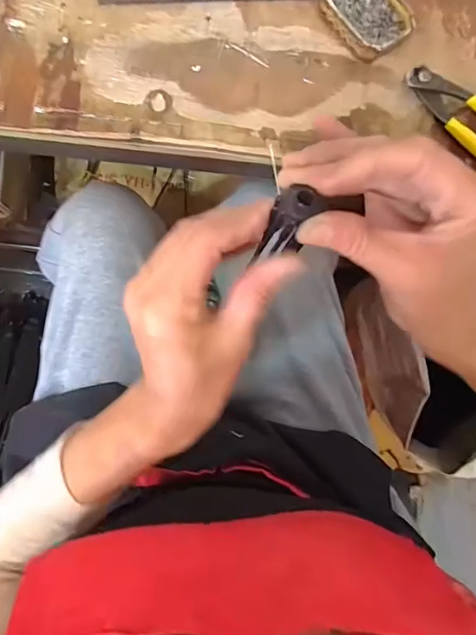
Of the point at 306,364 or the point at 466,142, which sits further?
the point at 306,364

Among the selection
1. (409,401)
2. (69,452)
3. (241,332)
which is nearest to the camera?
(241,332)

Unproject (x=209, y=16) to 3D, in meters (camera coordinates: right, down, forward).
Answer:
(-0.029, -0.294, 0.406)

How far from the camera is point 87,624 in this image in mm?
237

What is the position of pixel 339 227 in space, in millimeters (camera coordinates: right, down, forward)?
(46, -43, 209)

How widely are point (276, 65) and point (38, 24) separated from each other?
0.23 meters

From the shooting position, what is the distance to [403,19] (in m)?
0.41

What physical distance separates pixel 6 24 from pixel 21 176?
2.277 ft

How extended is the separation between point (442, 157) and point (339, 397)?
0.34 metres

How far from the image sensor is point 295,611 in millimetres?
249

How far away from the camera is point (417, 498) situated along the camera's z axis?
3.645 feet

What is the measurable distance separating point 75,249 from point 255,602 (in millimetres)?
347

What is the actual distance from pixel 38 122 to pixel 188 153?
141 millimetres

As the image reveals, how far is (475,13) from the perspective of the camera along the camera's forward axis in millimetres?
422

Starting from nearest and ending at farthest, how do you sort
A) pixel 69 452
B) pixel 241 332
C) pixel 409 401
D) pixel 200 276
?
pixel 200 276 < pixel 241 332 < pixel 69 452 < pixel 409 401

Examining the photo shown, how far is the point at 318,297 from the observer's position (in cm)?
46.6

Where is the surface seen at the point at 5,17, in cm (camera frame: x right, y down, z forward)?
(-22.5, -29.0, 38.7)

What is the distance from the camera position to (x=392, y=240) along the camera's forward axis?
21.3 cm

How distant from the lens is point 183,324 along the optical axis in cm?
21.8

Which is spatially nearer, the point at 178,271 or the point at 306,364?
the point at 178,271

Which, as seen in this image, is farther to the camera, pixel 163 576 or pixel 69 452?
pixel 69 452

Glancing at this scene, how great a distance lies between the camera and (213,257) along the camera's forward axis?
214 mm

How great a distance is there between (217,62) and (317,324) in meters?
0.28
